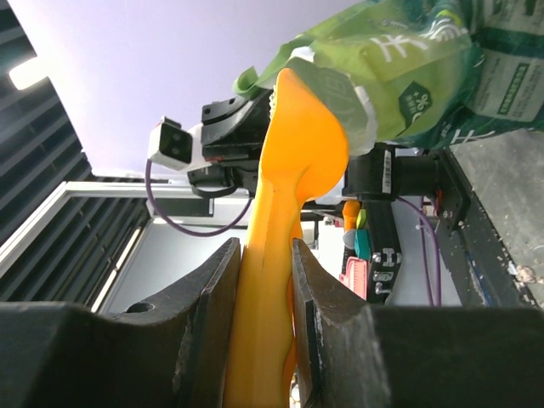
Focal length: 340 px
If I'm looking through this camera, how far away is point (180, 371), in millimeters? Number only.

61

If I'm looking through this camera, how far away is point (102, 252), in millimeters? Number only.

2911

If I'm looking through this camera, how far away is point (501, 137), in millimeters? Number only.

349

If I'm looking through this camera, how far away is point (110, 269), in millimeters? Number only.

3009

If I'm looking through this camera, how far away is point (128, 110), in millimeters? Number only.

838

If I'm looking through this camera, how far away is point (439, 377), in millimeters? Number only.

29

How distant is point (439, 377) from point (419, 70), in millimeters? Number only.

224

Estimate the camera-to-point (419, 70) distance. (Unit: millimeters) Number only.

214

